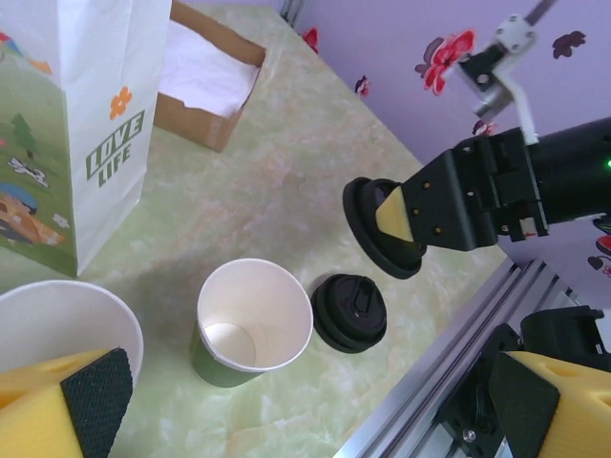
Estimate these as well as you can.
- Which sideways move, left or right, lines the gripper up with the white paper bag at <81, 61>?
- Left.
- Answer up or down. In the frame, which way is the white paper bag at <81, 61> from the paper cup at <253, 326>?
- Up.
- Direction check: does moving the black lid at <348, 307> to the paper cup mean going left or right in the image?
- Left.
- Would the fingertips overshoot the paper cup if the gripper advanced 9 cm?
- No.
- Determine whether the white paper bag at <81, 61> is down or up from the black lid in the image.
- Up.
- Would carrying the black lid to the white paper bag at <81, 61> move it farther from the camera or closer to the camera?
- Closer.
